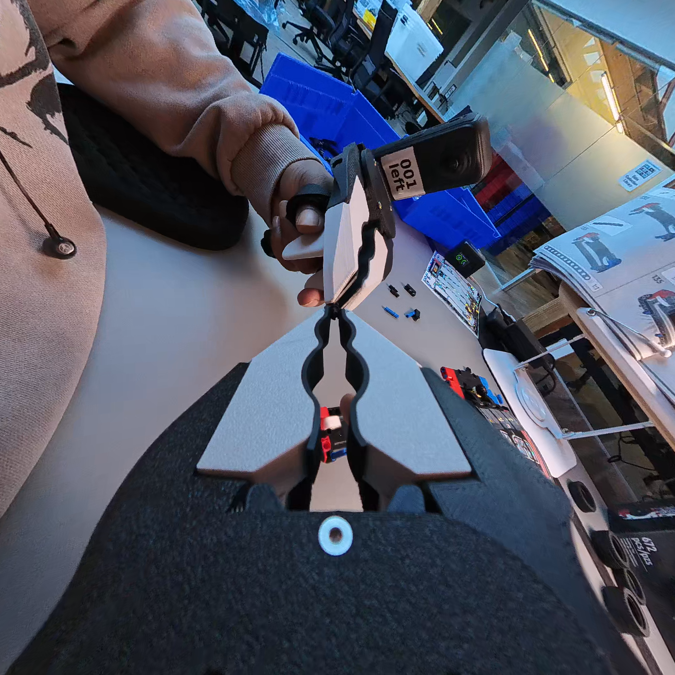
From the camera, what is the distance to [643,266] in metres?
0.397

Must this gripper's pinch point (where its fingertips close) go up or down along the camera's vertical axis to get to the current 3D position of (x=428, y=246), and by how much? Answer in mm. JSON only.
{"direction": "up", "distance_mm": 200}

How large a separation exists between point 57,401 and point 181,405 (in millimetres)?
60

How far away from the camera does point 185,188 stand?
0.854 ft

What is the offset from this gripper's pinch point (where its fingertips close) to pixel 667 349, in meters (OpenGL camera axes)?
(0.433, -0.030, -0.219)

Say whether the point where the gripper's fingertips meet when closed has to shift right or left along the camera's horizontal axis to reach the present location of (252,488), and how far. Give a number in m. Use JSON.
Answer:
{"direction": "left", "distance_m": 0.018}

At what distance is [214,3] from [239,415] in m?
2.798

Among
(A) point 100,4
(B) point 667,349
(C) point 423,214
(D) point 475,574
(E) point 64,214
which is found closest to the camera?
(D) point 475,574

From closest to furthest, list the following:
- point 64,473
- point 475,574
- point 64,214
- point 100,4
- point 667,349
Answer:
point 475,574 → point 64,473 → point 64,214 → point 100,4 → point 667,349

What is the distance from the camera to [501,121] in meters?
4.355

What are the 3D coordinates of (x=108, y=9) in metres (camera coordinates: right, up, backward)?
(-0.172, 0.247, -0.213)

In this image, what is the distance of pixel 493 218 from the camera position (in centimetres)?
465.1

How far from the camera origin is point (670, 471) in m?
1.209

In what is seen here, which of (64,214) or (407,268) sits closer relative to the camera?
(64,214)

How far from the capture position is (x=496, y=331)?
0.618 m

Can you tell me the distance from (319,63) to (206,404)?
18.734ft

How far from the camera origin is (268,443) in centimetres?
6.9

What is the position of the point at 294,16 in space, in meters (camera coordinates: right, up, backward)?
(-0.617, 4.642, -4.093)

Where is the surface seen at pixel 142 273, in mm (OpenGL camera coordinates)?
(-148, 49, -215)

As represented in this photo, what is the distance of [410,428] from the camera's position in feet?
0.241

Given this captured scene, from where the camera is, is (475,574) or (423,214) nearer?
(475,574)

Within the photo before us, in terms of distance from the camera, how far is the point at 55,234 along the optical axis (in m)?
0.152

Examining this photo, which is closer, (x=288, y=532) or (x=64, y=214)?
(x=288, y=532)

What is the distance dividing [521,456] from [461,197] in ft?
3.093

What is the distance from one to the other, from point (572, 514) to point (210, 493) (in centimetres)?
56.0

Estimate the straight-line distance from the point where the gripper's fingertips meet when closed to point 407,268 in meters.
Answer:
0.409

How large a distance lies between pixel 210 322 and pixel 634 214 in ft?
2.041
